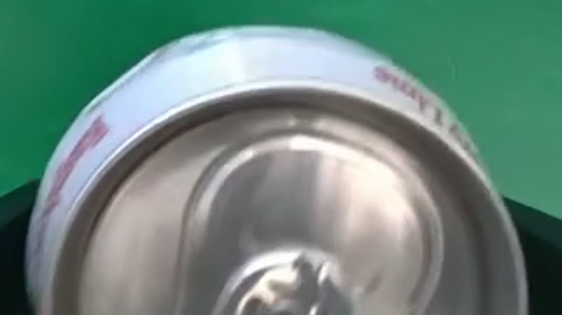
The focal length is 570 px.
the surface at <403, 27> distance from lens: 184 mm
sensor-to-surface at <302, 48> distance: 77 mm
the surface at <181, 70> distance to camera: 73 mm
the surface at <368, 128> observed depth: 74 mm
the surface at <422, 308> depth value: 84 mm
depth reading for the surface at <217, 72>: 71 mm
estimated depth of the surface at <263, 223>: 75 mm
